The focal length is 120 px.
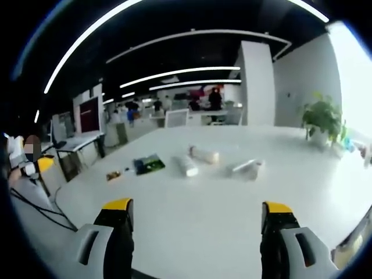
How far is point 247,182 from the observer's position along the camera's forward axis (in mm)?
324

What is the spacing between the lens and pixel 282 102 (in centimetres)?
265.7

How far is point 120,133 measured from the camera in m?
3.398

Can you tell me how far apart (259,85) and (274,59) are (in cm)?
163.0

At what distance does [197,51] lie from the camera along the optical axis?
301.8 centimetres

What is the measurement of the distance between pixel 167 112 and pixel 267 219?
6.151ft

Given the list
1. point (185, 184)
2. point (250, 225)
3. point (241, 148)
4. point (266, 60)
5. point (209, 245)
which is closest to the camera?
point (209, 245)

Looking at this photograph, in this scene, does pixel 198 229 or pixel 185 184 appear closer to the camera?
pixel 198 229

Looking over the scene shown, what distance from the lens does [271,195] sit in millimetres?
253

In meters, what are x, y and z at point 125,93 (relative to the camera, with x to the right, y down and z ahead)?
(-3.037, -2.326, 4.580)

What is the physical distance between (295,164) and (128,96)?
572.9cm

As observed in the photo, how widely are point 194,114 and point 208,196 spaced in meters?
2.355

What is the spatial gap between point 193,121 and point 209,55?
8.695ft

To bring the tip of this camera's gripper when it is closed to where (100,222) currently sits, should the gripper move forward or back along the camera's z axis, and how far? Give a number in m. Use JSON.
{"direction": "back", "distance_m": 0.074}

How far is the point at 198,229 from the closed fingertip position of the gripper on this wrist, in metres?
0.132

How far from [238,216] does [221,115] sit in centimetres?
242.5

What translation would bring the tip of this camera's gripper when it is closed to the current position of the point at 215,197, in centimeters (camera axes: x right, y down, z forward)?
(4.6, 7.5, 15.9)

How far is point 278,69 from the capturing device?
250.7cm

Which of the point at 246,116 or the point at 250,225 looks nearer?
the point at 250,225

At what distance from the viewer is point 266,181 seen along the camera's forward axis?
315 mm

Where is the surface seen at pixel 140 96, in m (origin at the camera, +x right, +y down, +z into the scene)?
(-2.226, -2.070, 4.590)

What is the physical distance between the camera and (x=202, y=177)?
1.245 feet

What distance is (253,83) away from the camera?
2322 millimetres

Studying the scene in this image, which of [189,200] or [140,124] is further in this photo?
[140,124]

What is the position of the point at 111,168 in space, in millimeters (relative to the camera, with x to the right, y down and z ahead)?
(-369, 104, 463)

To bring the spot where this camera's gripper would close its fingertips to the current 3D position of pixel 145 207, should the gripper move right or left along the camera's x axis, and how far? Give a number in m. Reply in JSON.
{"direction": "left", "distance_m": 0.128}

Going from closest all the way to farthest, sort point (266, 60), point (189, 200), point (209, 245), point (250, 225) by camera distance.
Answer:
point (209, 245) → point (250, 225) → point (189, 200) → point (266, 60)
